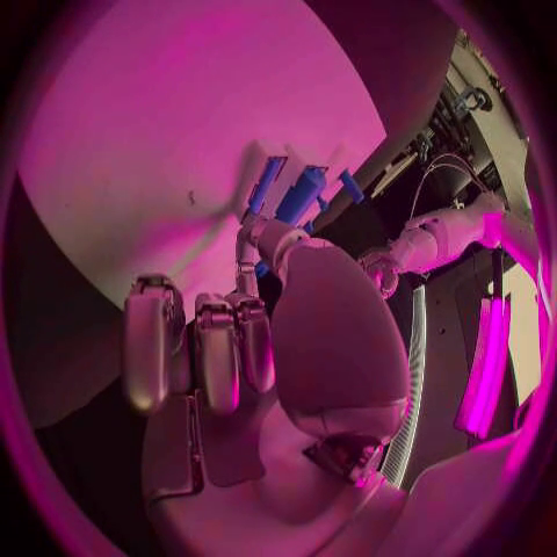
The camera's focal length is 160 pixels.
- Estimate the distance that separates the blocks located at <296, 195> and pixel <197, 156>.
A: 144 mm
B: 82 mm
- B
- Is distance camera to the blocks located at <296, 195> smaller than 90 mm?
A: Yes
B: No
- B
- Give an estimate of the distance between pixel <182, 193> and pixel <199, 257>.
A: 120 mm
B: 71 mm
C: 201 mm
D: 42 mm
- B
- Need depth of pixel <197, 156> from the camera.
A: 128 mm
B: 30 mm
C: 15 mm
D: 63 mm
- D
- How far back from the lens is pixel <233, 161>?
A: 175 mm
B: 373 mm
C: 82 mm
D: 796 mm
- C
- What distance is there between pixel <233, 161> and pixel <179, 211>?
A: 14 mm
B: 41 mm
C: 24 mm
D: 70 mm
- B
- Work out how far pixel <199, 257> is from the camera's viewpoint.
A: 138 mm
B: 295 mm
C: 634 mm
D: 1363 mm
- A
- Pixel <179, 211> is how far from the camera?
A: 140 mm
B: 81 mm
- B
